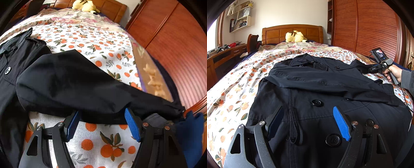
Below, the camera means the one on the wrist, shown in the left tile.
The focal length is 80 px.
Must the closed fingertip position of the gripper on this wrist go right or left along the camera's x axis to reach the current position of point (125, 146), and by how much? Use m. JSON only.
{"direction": "right", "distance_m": 0.047}

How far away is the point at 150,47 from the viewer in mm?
566

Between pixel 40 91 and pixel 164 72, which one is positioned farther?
pixel 164 72

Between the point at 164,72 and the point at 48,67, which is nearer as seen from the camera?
the point at 48,67

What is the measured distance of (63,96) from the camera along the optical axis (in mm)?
103

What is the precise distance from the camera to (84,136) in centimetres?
11.3

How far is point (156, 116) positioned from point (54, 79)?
186 mm

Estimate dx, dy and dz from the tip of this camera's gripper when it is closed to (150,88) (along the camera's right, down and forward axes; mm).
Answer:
(167, -33, 112)

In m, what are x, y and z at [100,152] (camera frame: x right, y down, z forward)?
(-0.001, 0.109, 0.105)

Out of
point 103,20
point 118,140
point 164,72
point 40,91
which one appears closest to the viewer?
point 40,91

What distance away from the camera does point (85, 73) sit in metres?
0.129

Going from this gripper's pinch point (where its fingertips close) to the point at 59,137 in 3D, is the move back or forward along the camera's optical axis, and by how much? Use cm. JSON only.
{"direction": "back", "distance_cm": 7.6}

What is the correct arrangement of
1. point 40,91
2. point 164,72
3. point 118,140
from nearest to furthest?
1. point 40,91
2. point 118,140
3. point 164,72

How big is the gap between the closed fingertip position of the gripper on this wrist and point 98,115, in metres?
0.014

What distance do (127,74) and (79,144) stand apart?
0.733 feet

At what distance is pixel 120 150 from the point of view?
115 mm

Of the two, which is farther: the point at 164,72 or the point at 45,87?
the point at 164,72

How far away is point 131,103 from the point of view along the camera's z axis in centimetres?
12.7

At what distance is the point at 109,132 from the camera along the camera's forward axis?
130 millimetres

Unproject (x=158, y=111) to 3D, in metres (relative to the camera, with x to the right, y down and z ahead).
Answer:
(0.116, 0.048, 0.128)

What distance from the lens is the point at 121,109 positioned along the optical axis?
11.9cm

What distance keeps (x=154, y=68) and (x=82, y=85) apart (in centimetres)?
34.5

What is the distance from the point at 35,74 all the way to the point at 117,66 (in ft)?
0.721

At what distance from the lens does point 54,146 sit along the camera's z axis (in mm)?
42

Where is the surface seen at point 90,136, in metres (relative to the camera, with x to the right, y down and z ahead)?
(-0.018, 0.082, 0.116)

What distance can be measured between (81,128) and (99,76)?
3.71 inches

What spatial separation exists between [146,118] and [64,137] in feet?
0.462
